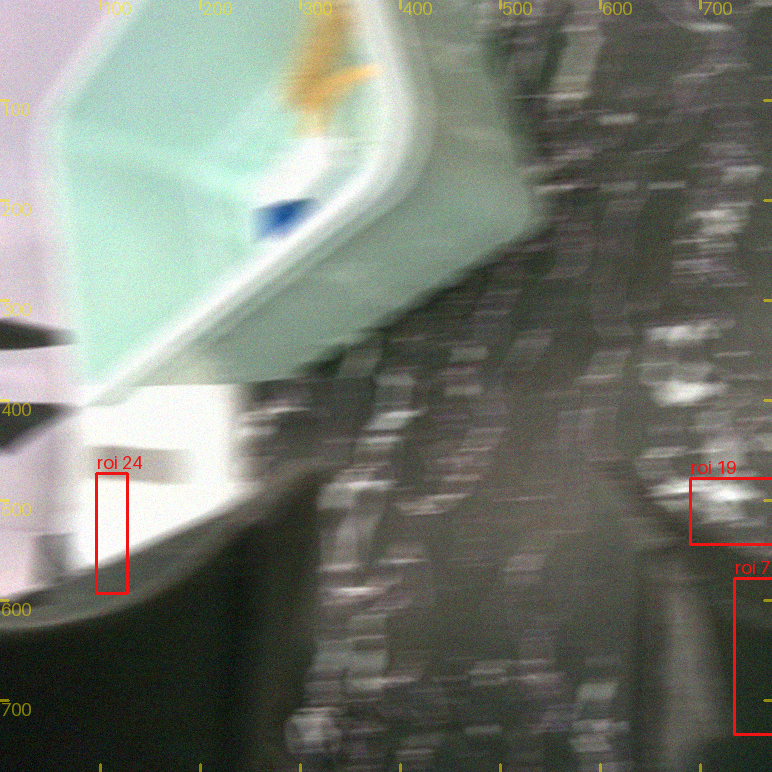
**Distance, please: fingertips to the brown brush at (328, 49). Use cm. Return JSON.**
{"value_cm": 37}

